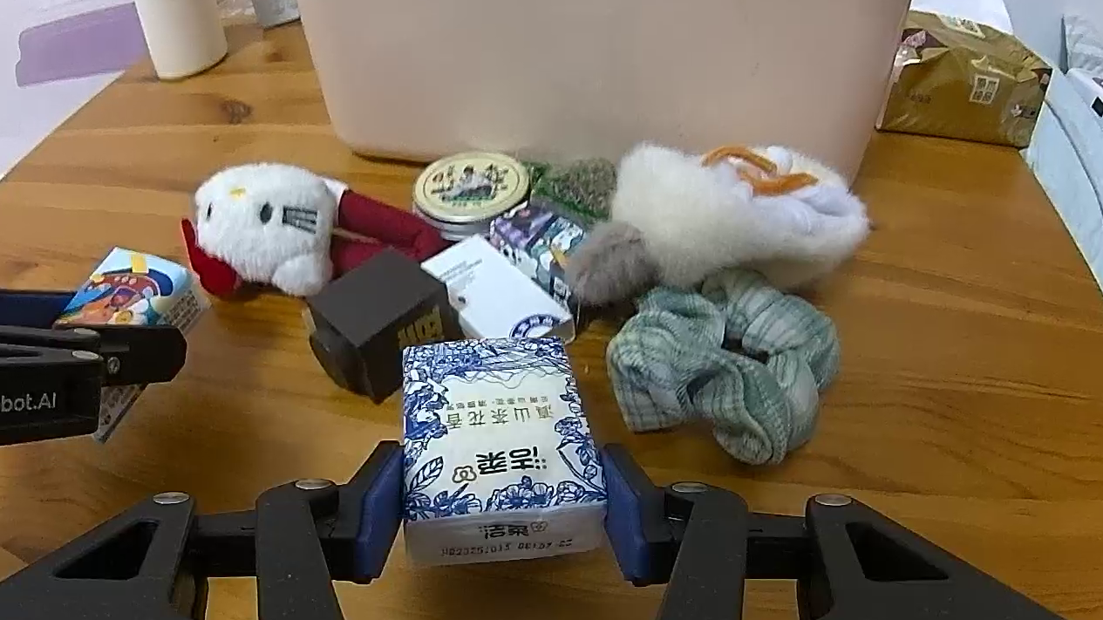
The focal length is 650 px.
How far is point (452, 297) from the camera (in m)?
0.242
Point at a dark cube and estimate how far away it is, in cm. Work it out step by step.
Pixel: (385, 307)
Edges: (323, 367), (438, 281)
Size in pixels = sqrt((438 - 323)**2 + (367 - 281)**2) = 144 px
True size ~ 5.1 cm
Distance from the camera = focal length * true size / size in pixels = 650 * 5.1 / 144 = 23.0 cm
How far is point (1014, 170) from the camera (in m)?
0.319
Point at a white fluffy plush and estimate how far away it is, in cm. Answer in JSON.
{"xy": [700, 221], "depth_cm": 19.0}
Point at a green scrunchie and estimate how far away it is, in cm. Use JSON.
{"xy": [725, 374], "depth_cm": 17.7}
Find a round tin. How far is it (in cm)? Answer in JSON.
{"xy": [463, 189], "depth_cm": 28.0}
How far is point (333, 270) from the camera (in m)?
0.259
